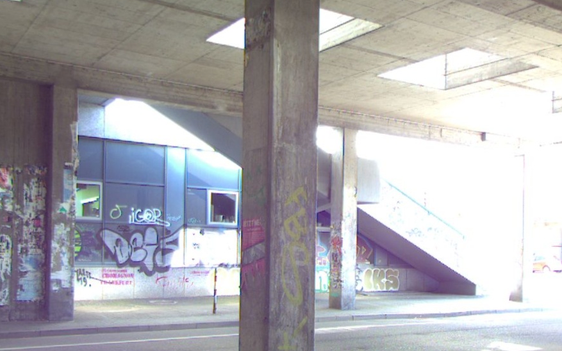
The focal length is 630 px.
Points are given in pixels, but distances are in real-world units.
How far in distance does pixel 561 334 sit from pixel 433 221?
954 centimetres

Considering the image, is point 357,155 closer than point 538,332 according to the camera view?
No

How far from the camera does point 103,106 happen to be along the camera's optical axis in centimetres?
1655

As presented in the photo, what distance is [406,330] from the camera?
1138cm

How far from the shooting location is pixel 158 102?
14165 mm

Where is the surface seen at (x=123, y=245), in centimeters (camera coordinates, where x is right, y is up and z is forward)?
(-419, -180, 1659)

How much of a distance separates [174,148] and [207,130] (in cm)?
204

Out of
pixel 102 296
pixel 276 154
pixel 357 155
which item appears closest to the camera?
pixel 276 154

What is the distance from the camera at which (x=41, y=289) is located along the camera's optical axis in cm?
1202

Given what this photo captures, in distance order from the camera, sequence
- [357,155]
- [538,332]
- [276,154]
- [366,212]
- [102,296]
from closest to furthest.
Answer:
[276,154] → [538,332] → [102,296] → [357,155] → [366,212]

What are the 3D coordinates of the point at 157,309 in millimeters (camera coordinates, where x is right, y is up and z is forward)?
(-2717, -2830, 13567)

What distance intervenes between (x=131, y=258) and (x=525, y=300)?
37.9ft

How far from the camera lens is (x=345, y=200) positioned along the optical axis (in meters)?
16.1

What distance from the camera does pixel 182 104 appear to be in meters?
14.2

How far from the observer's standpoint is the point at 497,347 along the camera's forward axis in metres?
9.30

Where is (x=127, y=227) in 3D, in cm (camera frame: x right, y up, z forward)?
(-409, -134, 1672)

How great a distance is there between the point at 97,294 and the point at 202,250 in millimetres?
3198

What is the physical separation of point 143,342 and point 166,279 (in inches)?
307

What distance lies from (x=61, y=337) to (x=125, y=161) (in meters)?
7.38

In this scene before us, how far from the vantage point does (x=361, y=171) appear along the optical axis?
1721 centimetres

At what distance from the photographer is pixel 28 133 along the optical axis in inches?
482

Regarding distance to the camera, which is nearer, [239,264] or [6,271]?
[239,264]
